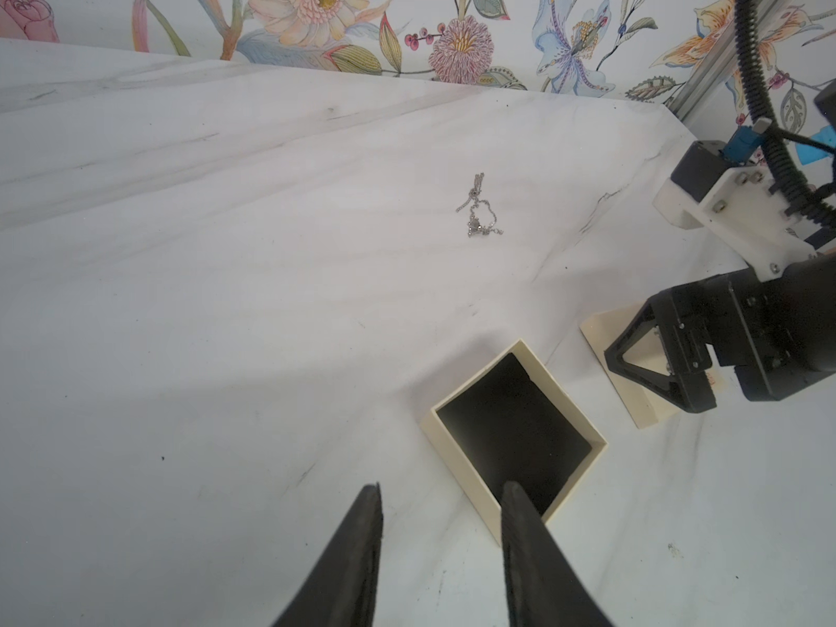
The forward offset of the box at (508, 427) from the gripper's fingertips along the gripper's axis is 10 cm.
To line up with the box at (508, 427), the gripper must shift right.
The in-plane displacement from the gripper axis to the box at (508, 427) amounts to 4 cm right and 7 cm down.
